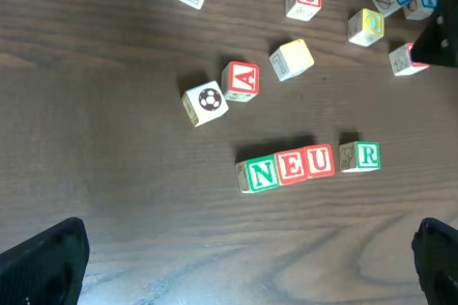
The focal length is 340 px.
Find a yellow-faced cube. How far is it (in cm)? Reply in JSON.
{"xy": [366, 23], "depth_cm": 38.4}
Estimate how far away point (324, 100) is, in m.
0.380
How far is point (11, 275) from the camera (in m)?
0.068
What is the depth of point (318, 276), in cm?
33.3
